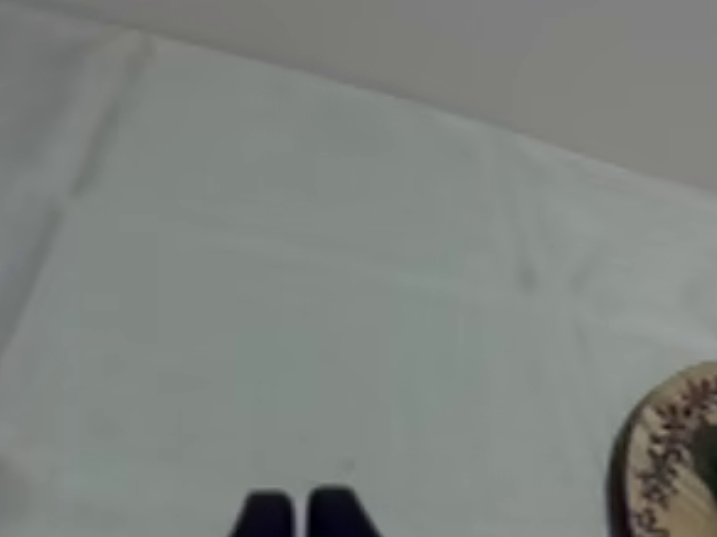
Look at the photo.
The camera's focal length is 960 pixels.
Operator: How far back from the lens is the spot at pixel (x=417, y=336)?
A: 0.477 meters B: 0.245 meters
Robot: A
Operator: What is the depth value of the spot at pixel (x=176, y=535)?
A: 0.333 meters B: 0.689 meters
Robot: A
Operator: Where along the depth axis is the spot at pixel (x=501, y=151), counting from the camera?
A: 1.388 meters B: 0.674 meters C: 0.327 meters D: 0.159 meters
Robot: B
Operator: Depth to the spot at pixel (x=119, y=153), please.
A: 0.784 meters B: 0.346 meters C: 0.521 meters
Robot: C
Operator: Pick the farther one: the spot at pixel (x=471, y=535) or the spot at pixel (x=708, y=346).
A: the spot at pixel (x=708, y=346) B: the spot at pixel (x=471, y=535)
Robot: A
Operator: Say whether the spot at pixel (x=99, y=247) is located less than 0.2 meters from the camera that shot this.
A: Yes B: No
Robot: B
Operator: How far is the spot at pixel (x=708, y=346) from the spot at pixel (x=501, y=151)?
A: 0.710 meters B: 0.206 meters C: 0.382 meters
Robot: B
